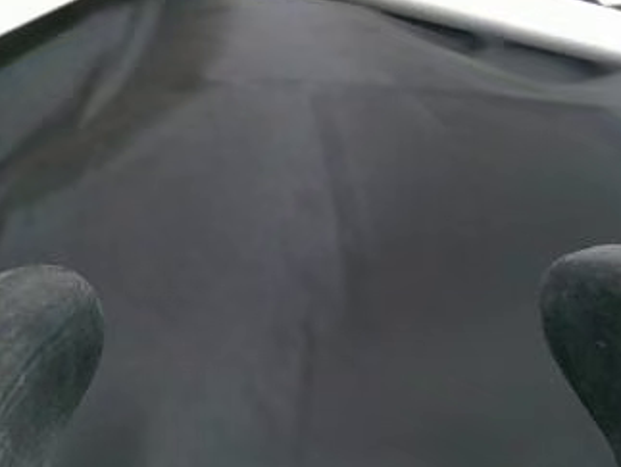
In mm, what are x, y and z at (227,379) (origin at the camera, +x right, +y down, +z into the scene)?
(-20, 35, 185)

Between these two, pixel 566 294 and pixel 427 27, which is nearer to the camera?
pixel 566 294

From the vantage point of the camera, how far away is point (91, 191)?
244 mm

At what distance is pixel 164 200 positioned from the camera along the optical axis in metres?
0.24

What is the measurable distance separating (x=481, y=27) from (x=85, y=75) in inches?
8.86

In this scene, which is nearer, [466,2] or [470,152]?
[470,152]

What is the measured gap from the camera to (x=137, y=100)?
30.6cm

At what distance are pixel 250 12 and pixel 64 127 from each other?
0.519 feet

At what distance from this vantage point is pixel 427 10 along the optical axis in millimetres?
433

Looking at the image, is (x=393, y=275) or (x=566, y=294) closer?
(x=566, y=294)

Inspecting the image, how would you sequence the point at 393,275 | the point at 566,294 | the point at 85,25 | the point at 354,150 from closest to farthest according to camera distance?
the point at 566,294 < the point at 393,275 < the point at 354,150 < the point at 85,25

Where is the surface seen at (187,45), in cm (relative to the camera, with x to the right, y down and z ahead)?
(-5.9, -8.9, 36.3)

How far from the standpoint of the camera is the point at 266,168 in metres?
0.27

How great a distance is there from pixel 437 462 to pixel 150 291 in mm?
85

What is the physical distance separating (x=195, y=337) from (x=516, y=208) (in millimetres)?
139

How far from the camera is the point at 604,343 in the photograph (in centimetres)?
9.1

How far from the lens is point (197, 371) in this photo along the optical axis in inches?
7.27

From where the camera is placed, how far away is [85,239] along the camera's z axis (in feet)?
0.73

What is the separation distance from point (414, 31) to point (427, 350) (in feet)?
0.88

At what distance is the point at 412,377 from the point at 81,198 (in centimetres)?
11.6

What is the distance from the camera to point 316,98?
1.063 feet

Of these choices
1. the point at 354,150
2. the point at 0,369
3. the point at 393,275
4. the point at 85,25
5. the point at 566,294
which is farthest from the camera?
the point at 85,25

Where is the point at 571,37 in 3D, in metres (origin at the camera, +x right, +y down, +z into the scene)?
(0.142, -0.107, 0.431)
